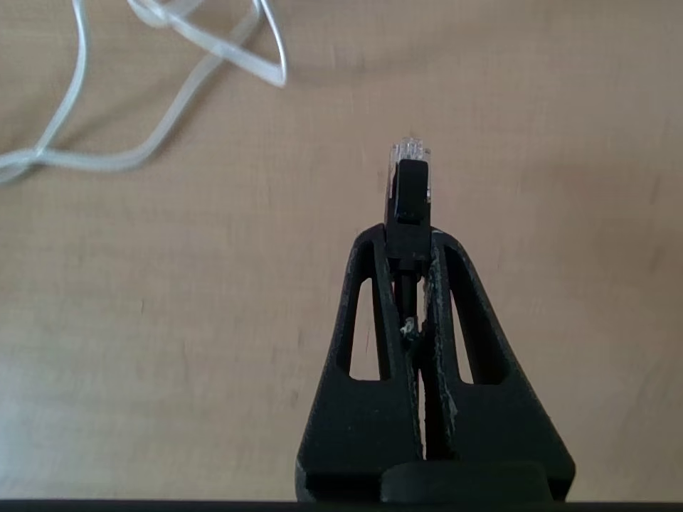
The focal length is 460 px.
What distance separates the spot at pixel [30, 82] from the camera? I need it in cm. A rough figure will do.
approximately 21 centimeters
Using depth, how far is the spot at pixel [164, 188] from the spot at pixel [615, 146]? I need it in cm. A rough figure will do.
approximately 17 centimeters
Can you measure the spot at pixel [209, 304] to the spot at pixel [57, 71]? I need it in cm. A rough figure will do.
approximately 13 centimeters
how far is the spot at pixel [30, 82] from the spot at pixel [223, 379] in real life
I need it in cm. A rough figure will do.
approximately 16 centimeters
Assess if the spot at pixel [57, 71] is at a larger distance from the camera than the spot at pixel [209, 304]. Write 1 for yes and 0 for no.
1
